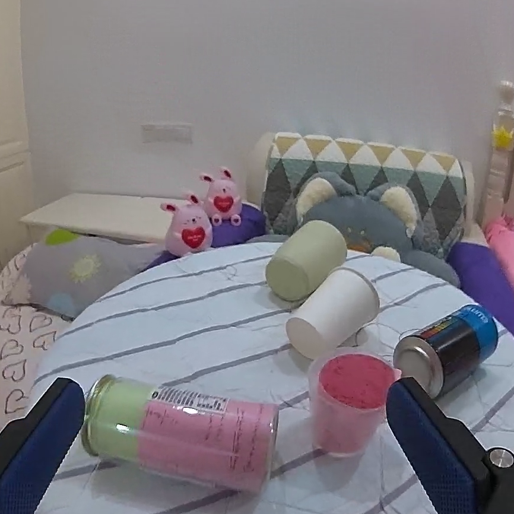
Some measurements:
Question: Which is further off, the white paper cup near (345, 304) or the pink cup near (351, 381)? Tell me briefly.
Answer: The white paper cup sits farther back.

Question: Camera distance of the black-and-blue can, in cm? Tell me briefly.
Answer: 27.4 centimeters.

Question: Estimate the physical length of the white paper cup near (345, 304) from the picture. In cm, please. Tell me briefly.
Answer: About 10.3 centimeters, I think.

